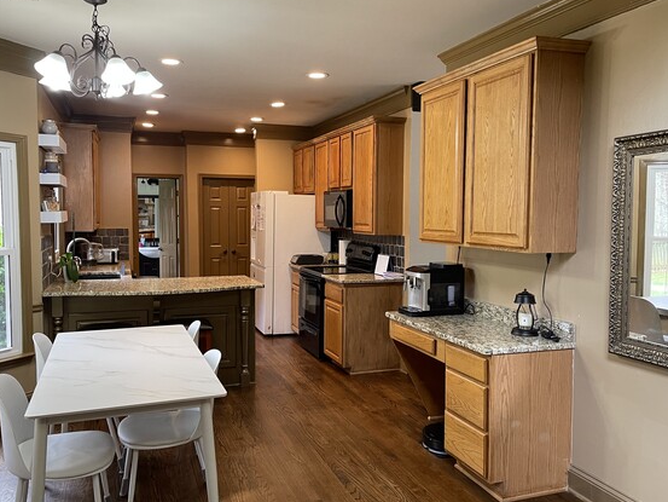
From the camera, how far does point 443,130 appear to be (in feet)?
12.0

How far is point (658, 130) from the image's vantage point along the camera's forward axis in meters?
2.58

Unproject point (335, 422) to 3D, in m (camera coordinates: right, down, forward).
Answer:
(0.01, 1.24, 4.10)

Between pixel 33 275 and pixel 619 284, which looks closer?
pixel 619 284

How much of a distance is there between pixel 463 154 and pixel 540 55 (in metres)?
0.78

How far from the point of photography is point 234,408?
14.3 feet

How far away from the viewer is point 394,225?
5.46m

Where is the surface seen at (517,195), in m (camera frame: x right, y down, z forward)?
(0.97, -0.29, 3.01)

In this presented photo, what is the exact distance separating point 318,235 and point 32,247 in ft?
11.1

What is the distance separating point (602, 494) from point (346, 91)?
3.91m

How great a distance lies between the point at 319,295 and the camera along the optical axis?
5752 millimetres

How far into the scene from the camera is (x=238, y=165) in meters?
8.36

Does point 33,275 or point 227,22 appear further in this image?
point 33,275

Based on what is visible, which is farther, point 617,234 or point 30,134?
point 30,134

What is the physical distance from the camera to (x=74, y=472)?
2.35 m

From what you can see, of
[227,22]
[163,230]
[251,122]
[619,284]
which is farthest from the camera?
[163,230]

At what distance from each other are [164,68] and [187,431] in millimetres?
3017

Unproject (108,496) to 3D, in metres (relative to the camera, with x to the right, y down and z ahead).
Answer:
(-1.17, 1.27, 2.92)

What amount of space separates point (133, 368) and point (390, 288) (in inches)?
121

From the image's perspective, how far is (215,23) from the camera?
3468mm

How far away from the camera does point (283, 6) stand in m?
3.18

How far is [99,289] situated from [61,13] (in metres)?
2.01

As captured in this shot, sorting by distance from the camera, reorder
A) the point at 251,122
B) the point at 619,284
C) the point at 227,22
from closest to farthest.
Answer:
the point at 619,284, the point at 227,22, the point at 251,122
